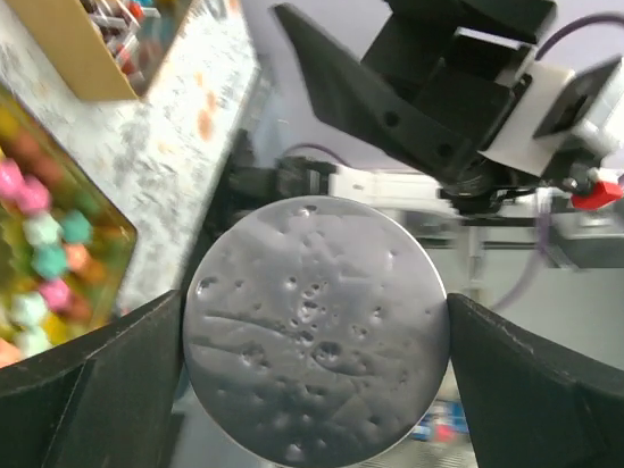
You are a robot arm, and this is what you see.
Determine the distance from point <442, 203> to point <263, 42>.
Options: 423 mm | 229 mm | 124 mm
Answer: 423 mm
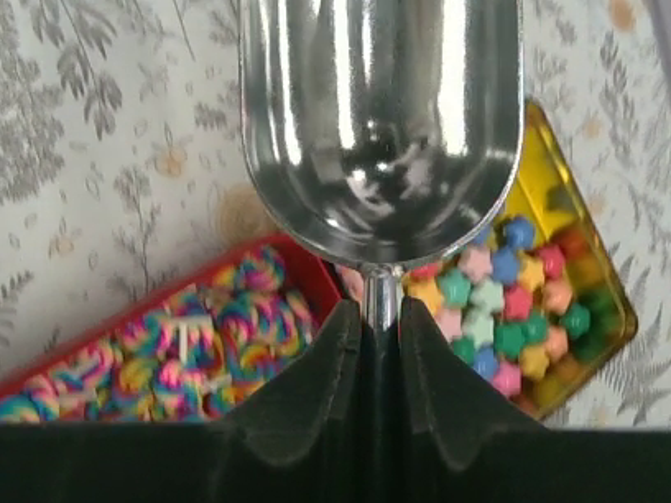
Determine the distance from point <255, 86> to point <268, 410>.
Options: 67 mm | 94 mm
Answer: 67 mm
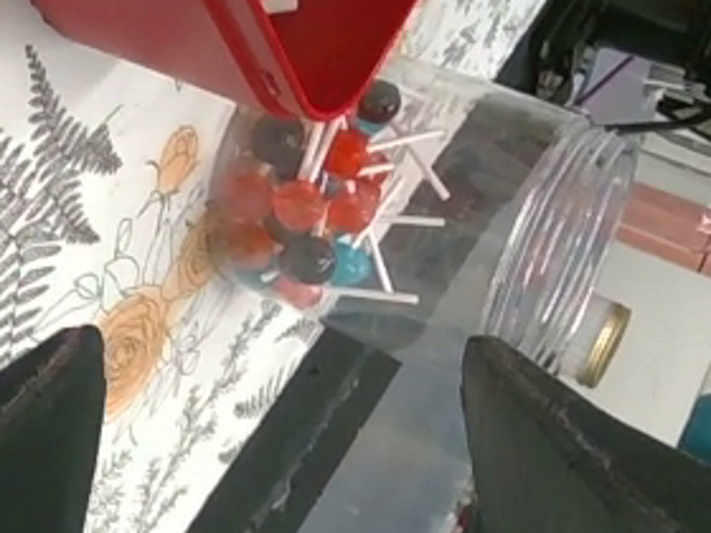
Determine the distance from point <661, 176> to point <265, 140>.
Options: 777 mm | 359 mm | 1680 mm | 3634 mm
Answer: 777 mm
